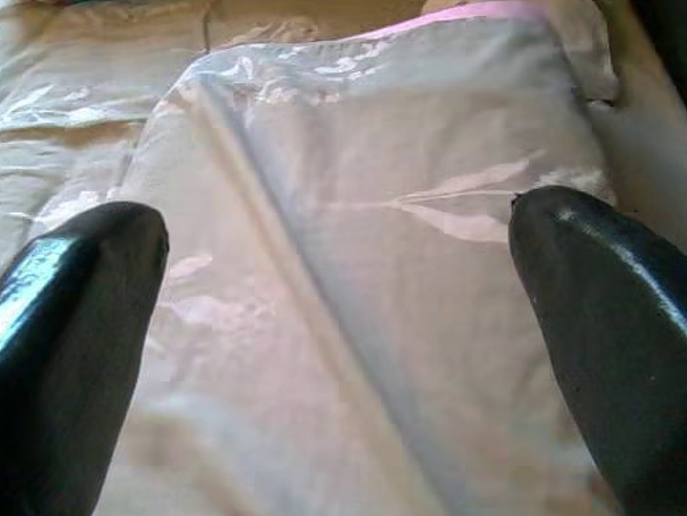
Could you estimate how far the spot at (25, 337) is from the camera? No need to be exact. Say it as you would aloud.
fifty-eight millimetres
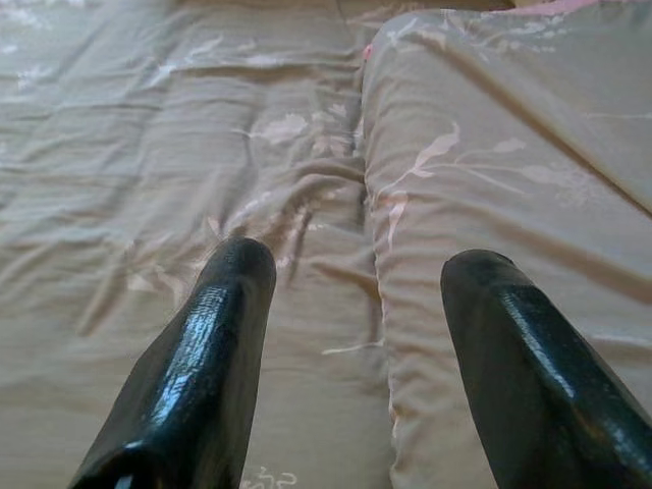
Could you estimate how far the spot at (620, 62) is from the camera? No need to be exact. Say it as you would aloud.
four hundred thirty-two millimetres
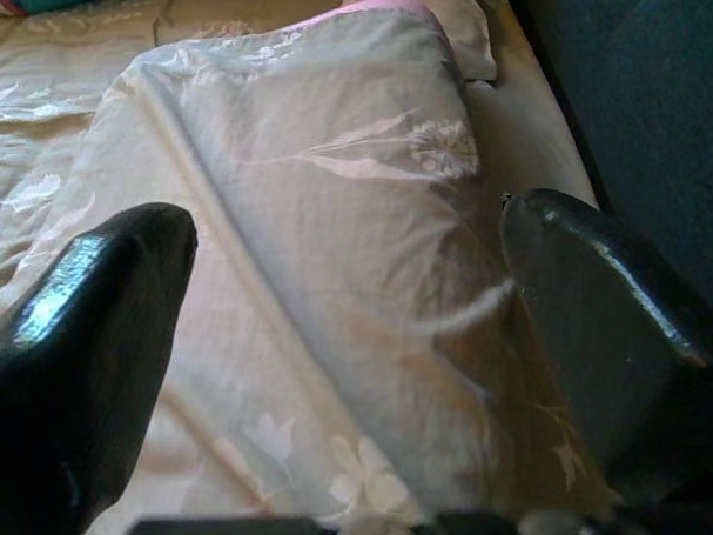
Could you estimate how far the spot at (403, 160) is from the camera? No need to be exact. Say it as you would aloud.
three hundred thirty millimetres
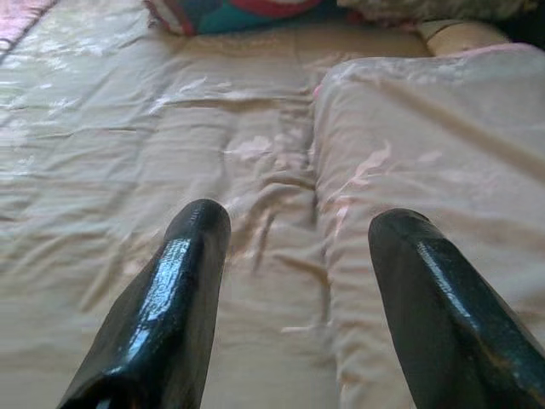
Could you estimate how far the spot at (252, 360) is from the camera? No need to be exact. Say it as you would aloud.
three hundred sixty-seven millimetres
